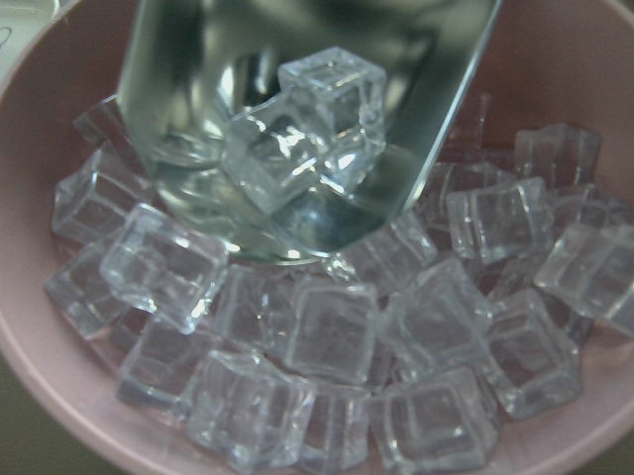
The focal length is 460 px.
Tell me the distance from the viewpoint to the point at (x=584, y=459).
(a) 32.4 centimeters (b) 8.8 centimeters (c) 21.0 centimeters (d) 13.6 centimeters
(b) 8.8 centimeters

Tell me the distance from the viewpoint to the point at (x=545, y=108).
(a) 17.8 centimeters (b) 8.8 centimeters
(a) 17.8 centimeters

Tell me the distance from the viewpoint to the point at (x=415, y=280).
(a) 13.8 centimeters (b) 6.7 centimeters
(a) 13.8 centimeters

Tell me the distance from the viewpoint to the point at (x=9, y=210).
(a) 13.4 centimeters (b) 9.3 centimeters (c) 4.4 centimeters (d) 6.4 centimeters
(a) 13.4 centimeters

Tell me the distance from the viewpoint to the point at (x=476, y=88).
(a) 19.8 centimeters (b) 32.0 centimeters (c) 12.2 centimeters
(a) 19.8 centimeters

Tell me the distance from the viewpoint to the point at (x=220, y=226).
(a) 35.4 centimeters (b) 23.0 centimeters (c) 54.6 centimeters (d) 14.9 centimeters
(d) 14.9 centimeters

